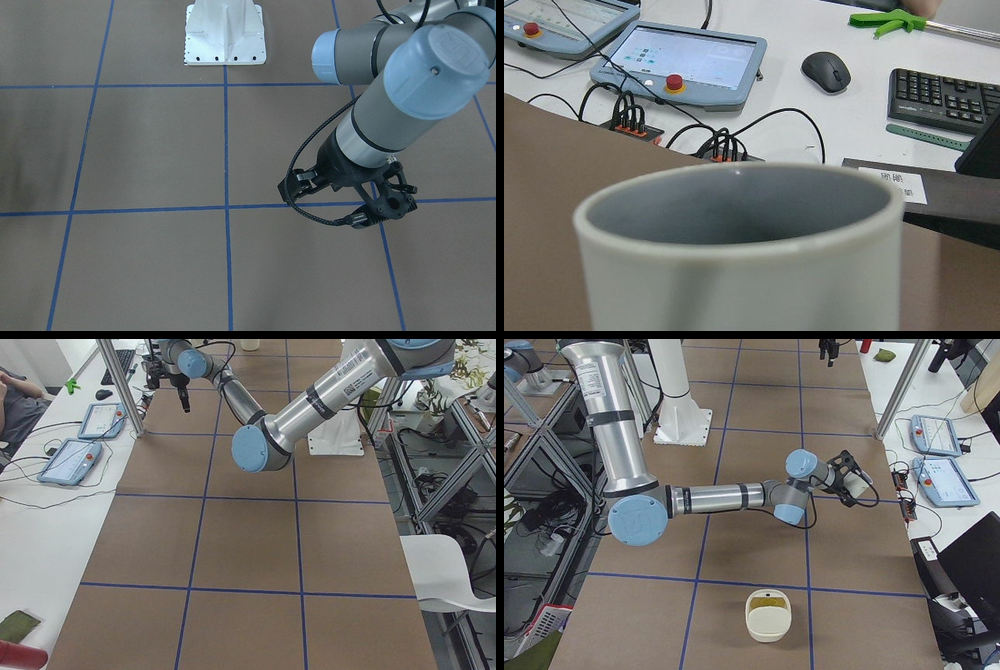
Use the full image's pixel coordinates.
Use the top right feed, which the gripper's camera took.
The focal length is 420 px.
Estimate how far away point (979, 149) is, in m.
0.43
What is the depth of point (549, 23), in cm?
89.8
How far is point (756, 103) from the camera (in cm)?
76.0
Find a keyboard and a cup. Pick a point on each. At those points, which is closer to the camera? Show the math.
Keyboard: pixel (941, 99), depth ≈ 73.7 cm
Cup: pixel (737, 273), depth ≈ 8.4 cm
Compare the depths: 8.4 < 73.7
Closer: cup
